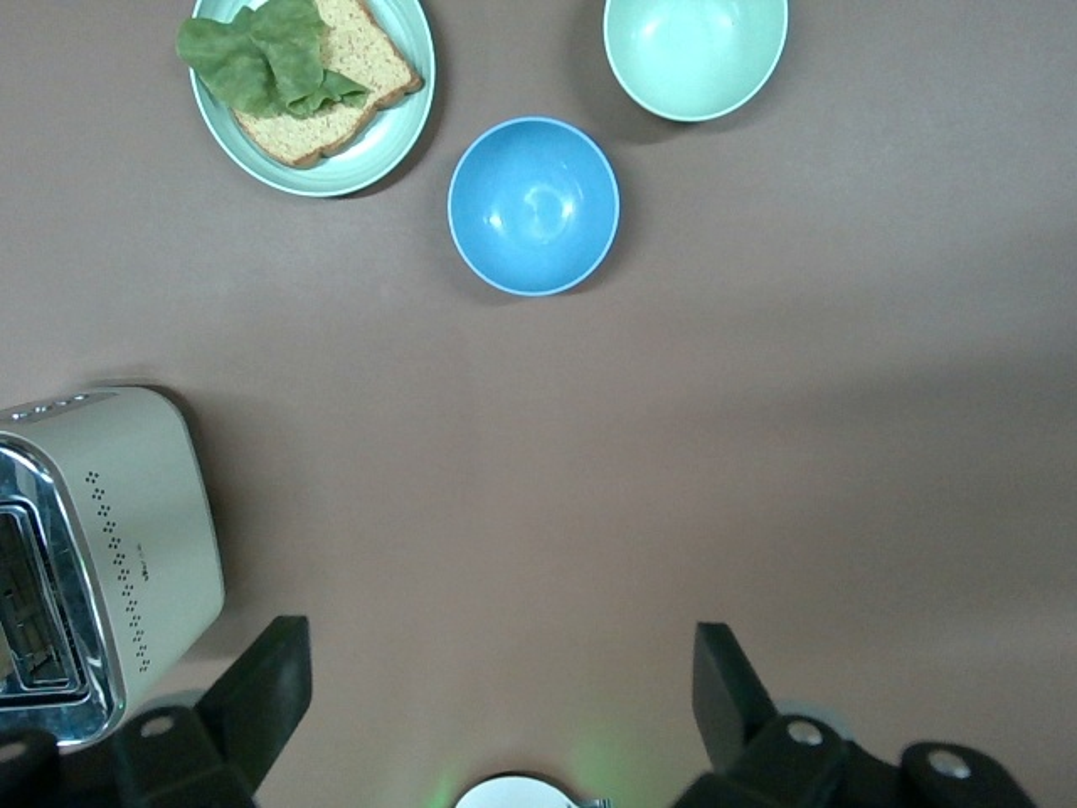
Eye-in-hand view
Can the hand, opened 3 inches, get around the blue bowl at 532,189? Yes or no?
Answer: No
How far is the blue bowl at 532,189 from me, looking through this camera (inches)? Digits only.
Answer: 21.4
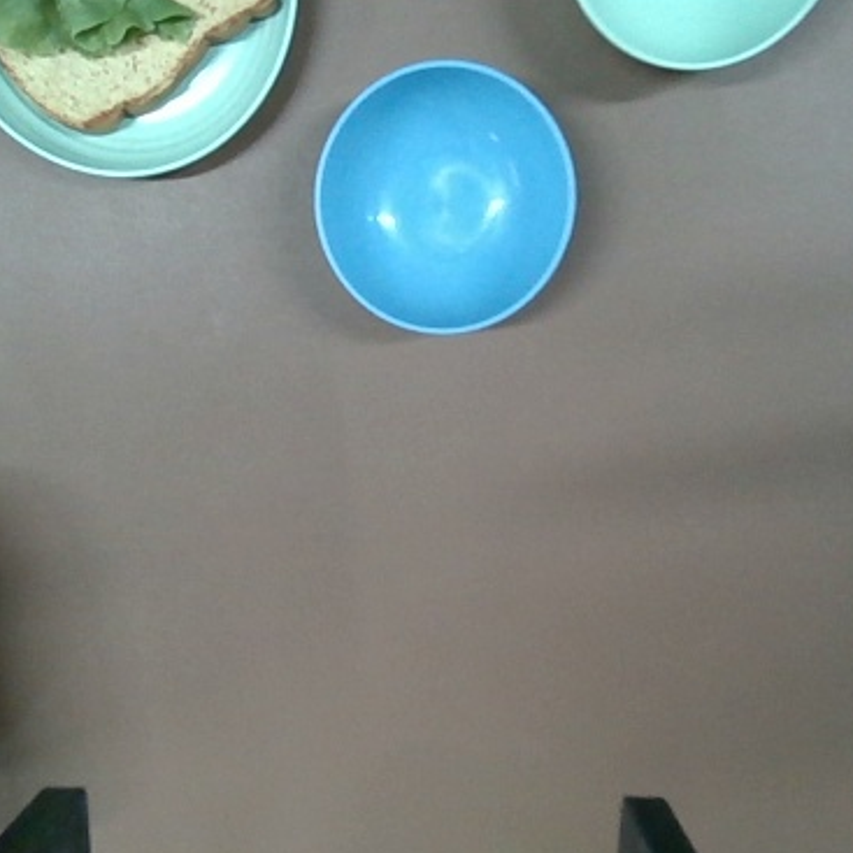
How far is the blue bowl at 447,168 from me, looking through this camera (inches)? Digits only.
Answer: 19.6
